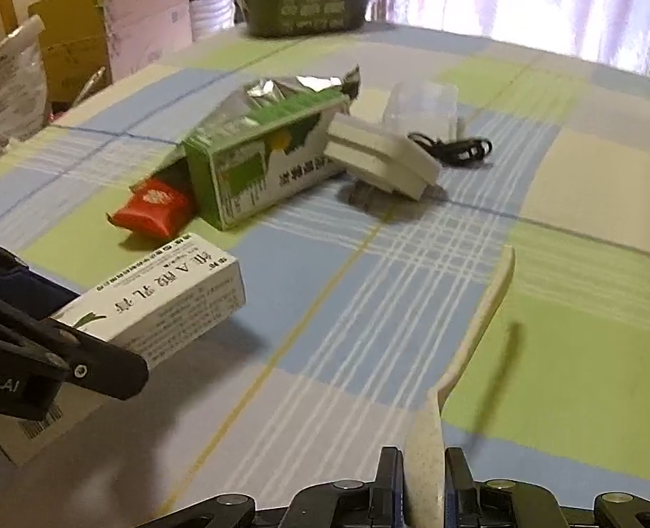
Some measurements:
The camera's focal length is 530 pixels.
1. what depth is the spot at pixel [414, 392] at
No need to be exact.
approximately 22cm
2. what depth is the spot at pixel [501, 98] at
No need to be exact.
approximately 50cm
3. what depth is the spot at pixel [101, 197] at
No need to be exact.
approximately 38cm
